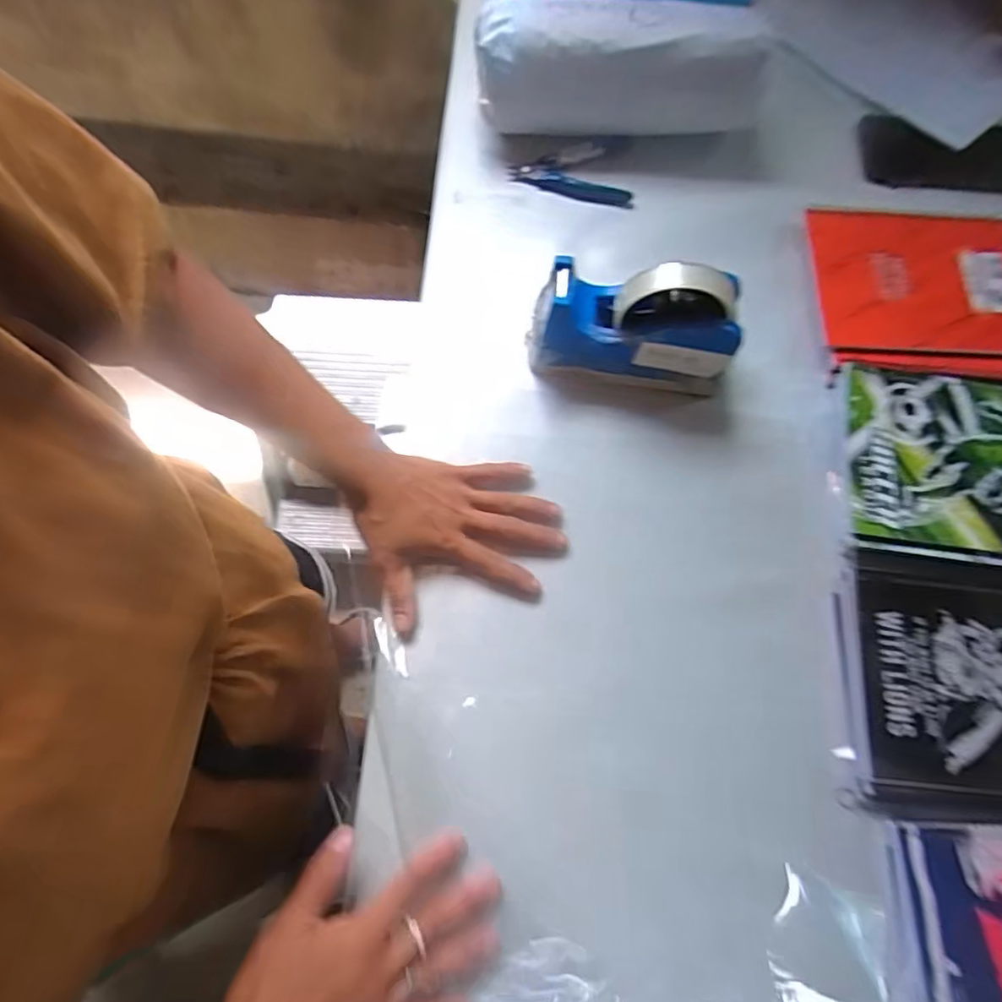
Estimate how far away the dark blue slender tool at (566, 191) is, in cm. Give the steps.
Edges: (518, 176), (633, 204)
Real size across the line of sight ≈ 11.5 cm
Apparent size = √((633 − 518)² + (204 − 176)²) = 118 px
Focal length ≈ 570 px
Depth = focal length × real size / apparent size = 570 × 11.5 / 118 = 55.6 cm
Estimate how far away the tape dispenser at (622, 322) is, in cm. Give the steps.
Edges: (534, 306), (742, 335)
Real size across the line of sight ≈ 16.4 cm
Apparent size = √((742 − 534)² + (335 − 306)²) = 210 px
Depth = focal length × real size / apparent size = 570 × 16.4 / 210 = 44.5 cm
